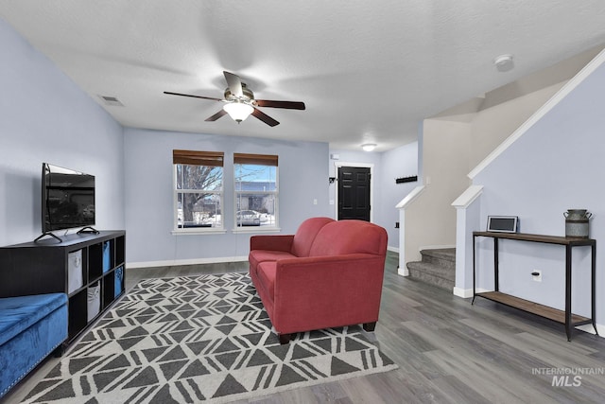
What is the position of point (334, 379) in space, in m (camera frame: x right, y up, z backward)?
(0.20, -1.10, -1.70)

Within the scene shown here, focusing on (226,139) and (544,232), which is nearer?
(544,232)

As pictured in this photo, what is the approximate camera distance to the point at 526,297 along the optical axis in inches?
111

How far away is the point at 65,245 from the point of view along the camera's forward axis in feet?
6.54

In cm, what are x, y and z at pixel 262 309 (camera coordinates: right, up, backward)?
(-41, -111, -283)

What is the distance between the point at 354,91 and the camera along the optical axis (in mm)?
3176

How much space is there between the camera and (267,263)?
9.15ft

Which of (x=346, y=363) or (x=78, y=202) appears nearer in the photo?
(x=346, y=363)

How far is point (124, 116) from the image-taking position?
4086 mm

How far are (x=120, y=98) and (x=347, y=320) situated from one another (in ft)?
11.8

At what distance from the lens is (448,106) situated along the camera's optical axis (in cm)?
364

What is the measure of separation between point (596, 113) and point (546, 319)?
1833mm

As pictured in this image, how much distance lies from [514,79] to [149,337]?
4212mm

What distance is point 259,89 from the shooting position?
312cm

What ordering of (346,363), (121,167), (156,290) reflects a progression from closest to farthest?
(346,363) → (156,290) → (121,167)

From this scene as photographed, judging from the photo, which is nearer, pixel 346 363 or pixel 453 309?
pixel 346 363

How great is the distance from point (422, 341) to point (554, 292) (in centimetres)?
148

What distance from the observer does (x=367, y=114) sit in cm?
402

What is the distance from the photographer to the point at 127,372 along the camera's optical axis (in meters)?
1.77

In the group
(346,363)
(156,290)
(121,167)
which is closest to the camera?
(346,363)

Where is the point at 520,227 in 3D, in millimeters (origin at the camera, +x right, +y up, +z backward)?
(2282, -267, -2881)

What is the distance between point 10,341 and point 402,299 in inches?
126

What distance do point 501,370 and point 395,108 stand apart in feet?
10.1
